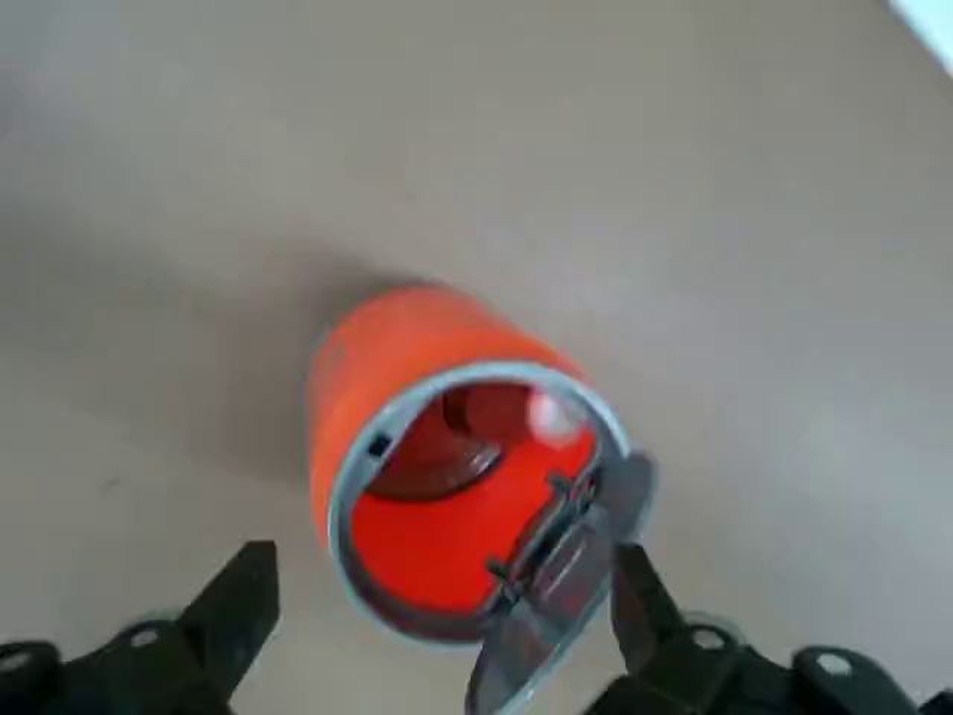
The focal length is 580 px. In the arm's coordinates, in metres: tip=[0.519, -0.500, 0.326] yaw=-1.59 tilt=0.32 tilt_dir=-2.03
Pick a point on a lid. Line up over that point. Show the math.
Lid: at (557, 580)
Going straight down, the gripper lands at: (396, 425)
Offset right in the image ≈ 0.061 m
Offset up in the image ≈ -0.067 m
Image right, in the arm's axes = (cos(yaw), sin(yaw)) = (cos(-1.59), sin(-1.59)) = (-0.019, -1.000)
Image up, in the arm's axes = (-sin(yaw), cos(yaw)) = (1.000, -0.019)
Move = offset right × image right + offset up × image up = 0.061 × (-0.019, -1.000) + (-0.067) × (1.000, -0.019) = (-0.068, -0.060) m
Goal = tip + move = (0.519, -0.500) + (-0.068, -0.060) = (0.451, -0.560) m
Distance to move = √((-0.068)² + (-0.060)²) = 0.091 m
Lined up before moving (within 0.02 m)? 0.091 ≥ 0.02, so no
